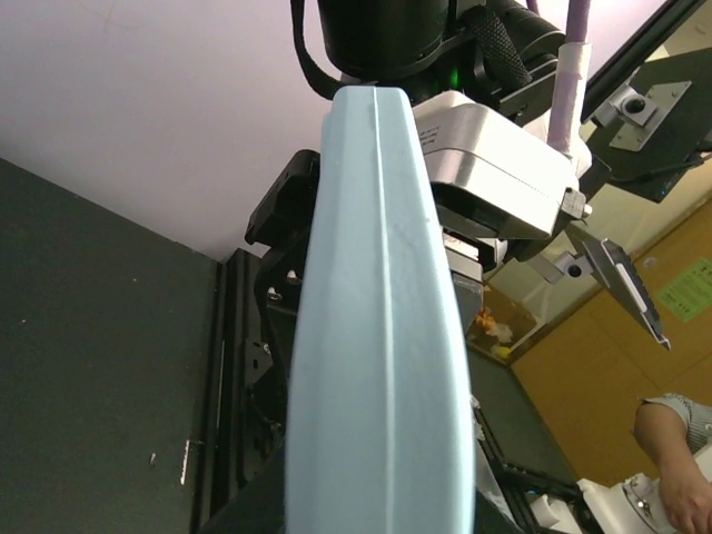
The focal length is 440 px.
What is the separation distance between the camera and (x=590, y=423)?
312.7cm

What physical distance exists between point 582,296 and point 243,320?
12.199ft

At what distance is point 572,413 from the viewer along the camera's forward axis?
3.258m

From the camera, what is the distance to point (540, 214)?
0.413ft

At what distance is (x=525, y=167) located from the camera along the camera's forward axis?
0.124 meters

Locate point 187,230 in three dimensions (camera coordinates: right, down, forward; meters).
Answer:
(-0.269, -0.062, 0.693)

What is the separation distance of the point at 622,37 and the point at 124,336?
792mm

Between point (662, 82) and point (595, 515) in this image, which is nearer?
point (662, 82)

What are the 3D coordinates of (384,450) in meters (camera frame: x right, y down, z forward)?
(0.003, 0.021, 0.052)

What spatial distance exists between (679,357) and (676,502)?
2.658 metres

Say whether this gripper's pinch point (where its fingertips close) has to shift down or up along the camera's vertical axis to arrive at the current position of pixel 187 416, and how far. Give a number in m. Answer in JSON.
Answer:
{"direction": "down", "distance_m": 0.114}

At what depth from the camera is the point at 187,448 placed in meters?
0.411

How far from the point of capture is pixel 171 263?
0.596 metres

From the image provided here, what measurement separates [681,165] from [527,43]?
47.9cm

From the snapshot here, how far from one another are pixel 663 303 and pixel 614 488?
2.828 m

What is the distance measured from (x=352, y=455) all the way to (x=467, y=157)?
0.093 metres

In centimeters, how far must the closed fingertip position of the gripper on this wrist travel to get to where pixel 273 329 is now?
9.7

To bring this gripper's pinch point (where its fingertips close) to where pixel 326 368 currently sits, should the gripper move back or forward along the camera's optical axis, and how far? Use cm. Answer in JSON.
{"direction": "back", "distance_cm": 3.7}

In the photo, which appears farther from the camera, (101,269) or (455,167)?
(101,269)

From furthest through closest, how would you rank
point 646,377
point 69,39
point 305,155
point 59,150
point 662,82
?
point 646,377 → point 662,82 → point 59,150 → point 69,39 → point 305,155

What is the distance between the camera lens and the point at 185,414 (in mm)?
437

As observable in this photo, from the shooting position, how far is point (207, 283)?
61.7 cm

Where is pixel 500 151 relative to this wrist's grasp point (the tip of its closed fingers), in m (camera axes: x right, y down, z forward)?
(0.040, -0.066, 0.027)

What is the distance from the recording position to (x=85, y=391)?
38.5 centimetres

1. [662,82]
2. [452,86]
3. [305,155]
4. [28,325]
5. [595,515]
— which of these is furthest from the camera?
[595,515]

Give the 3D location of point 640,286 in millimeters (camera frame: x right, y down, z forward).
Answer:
(406, 23, 621)

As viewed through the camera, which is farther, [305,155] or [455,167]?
[305,155]
